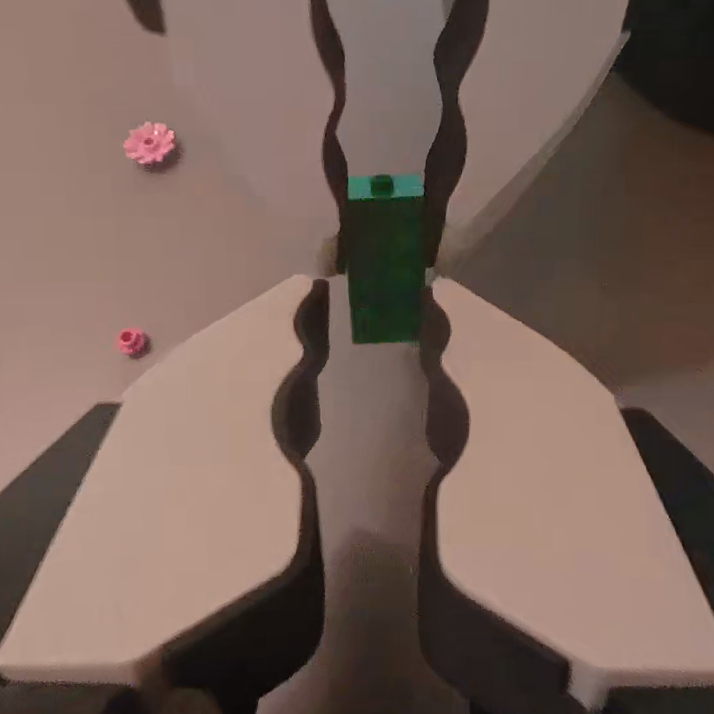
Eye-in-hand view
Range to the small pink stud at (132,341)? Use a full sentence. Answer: The small pink stud at (132,341) has a depth from the camera of 18.4 cm.
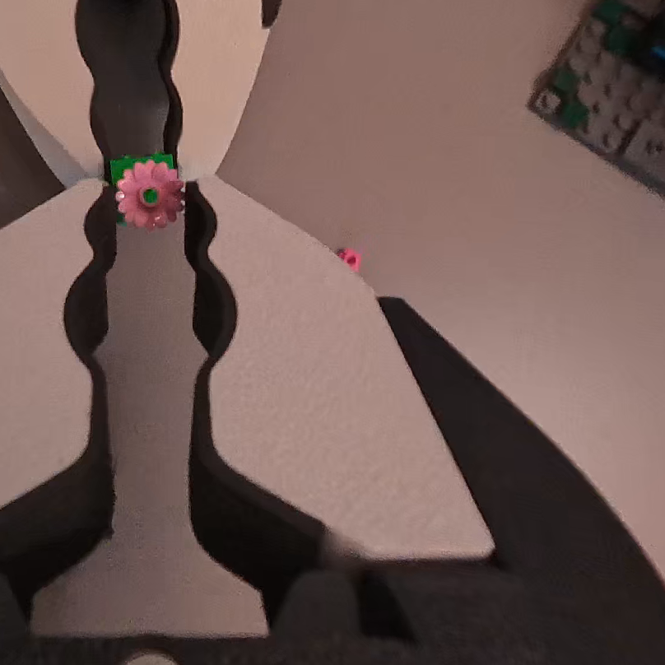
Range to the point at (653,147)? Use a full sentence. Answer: The point at (653,147) has a depth from the camera of 25.2 cm.
